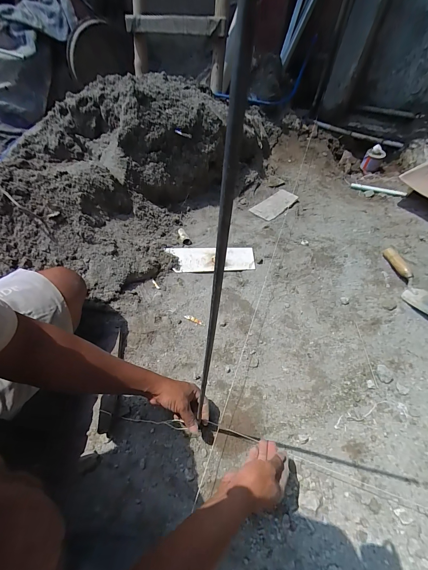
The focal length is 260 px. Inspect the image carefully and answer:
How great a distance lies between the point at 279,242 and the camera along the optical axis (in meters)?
0.987

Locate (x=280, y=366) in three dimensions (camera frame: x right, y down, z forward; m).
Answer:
(0.171, 0.210, 0.681)

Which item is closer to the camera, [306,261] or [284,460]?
[284,460]

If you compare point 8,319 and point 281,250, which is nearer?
point 8,319

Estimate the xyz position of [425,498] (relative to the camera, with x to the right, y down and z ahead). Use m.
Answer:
(0.412, 0.417, 0.514)

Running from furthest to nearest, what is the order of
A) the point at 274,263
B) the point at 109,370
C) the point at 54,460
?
the point at 274,263 > the point at 54,460 > the point at 109,370

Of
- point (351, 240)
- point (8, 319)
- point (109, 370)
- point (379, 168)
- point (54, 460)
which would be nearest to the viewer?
point (8, 319)

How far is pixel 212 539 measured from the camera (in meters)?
0.330

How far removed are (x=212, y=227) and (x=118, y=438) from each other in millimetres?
757

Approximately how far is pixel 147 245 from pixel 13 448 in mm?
597

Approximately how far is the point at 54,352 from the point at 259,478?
36.1 centimetres

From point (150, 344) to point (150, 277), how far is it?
0.228 meters

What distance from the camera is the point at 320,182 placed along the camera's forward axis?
4.285 feet

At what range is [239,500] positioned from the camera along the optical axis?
36.8 centimetres

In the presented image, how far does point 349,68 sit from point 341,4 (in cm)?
30.8

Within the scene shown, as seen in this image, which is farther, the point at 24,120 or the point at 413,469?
the point at 24,120

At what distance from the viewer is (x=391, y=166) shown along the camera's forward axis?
1620 millimetres

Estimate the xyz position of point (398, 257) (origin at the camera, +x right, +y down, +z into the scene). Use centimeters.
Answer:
(62.2, -9.1, 88.7)

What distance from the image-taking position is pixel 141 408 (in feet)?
1.911

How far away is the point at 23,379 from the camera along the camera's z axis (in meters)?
0.383

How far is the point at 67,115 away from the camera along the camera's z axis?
1047mm

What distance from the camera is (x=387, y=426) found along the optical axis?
0.597m

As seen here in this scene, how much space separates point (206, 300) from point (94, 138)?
82.3cm
